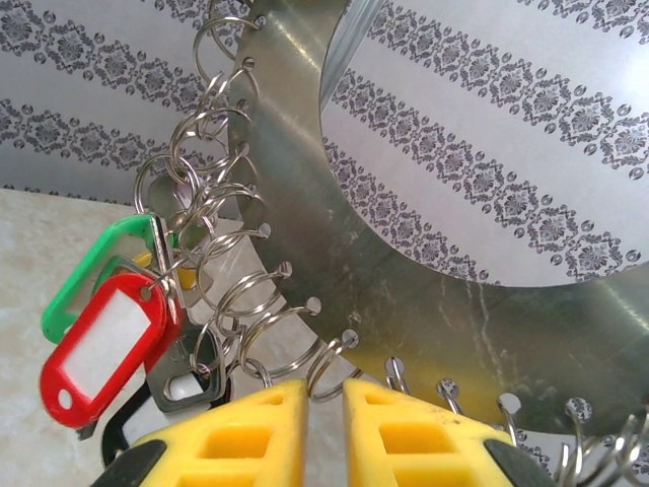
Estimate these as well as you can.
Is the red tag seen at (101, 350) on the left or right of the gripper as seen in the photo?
Left
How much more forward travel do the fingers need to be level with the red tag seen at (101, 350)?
About 15 mm
